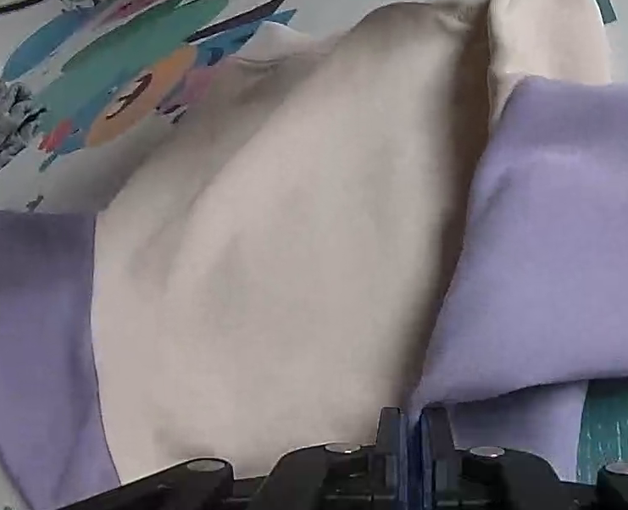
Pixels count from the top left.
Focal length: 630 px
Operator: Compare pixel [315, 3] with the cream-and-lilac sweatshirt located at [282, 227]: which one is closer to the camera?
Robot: The cream-and-lilac sweatshirt located at [282, 227]
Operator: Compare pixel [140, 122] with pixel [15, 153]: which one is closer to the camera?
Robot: Pixel [140, 122]
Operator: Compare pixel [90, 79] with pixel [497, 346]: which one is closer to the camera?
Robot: Pixel [497, 346]
